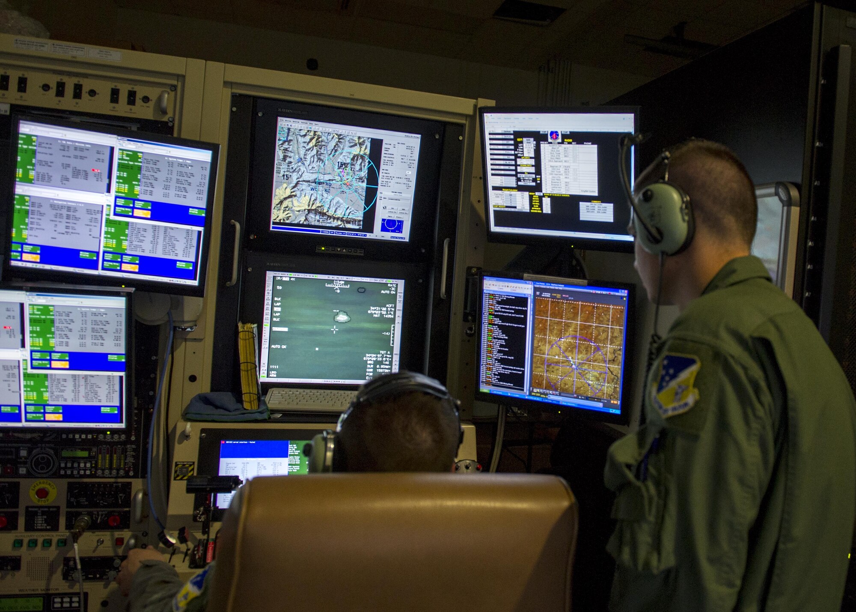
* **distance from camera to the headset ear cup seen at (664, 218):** 4.0ft.
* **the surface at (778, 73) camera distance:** 4.8ft.
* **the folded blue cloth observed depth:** 5.6ft.
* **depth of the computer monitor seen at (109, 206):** 5.2ft.
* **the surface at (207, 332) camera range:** 5.8ft.
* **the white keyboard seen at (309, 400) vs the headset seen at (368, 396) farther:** The white keyboard.
